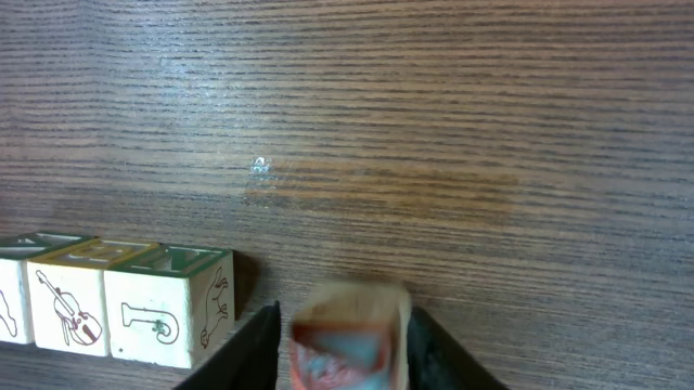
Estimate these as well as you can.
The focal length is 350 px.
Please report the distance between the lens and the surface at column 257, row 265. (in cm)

13.2

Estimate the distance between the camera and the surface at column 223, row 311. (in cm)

12.6

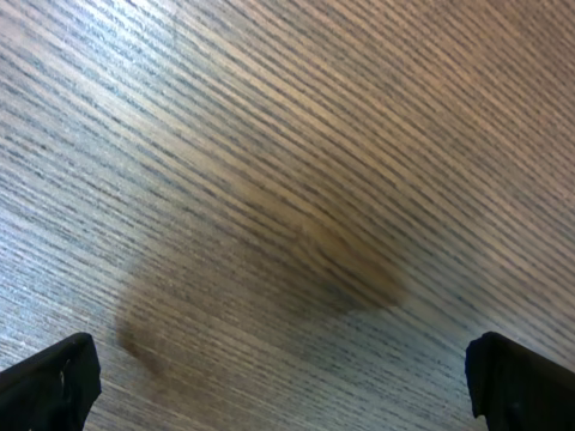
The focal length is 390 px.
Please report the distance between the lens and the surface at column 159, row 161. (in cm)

10.4

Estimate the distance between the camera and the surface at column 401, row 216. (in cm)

11.2

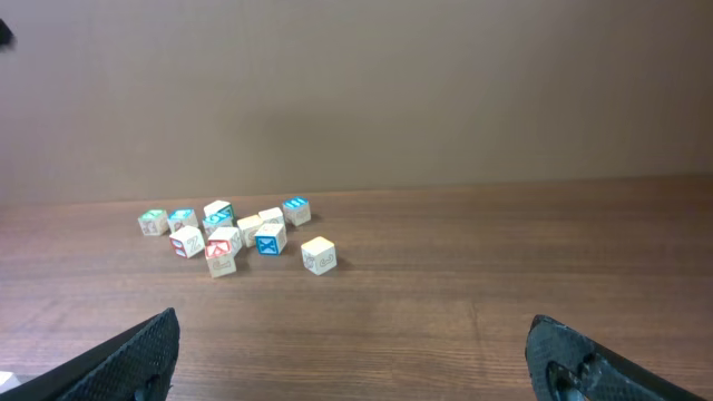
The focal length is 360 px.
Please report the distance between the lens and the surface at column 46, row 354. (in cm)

34.6

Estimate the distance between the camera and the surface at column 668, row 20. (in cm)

48.0

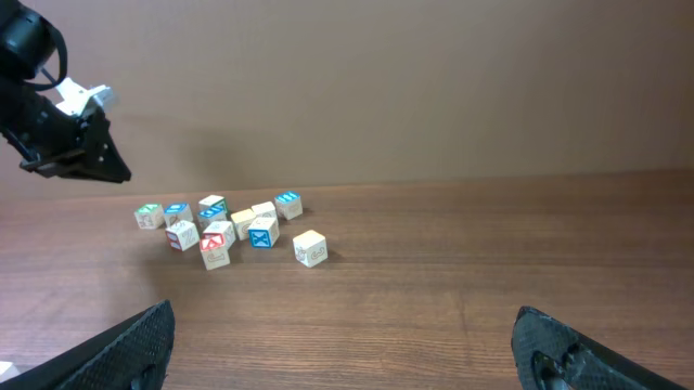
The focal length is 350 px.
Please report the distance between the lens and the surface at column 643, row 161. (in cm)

57.1

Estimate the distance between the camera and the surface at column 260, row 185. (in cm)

66.0

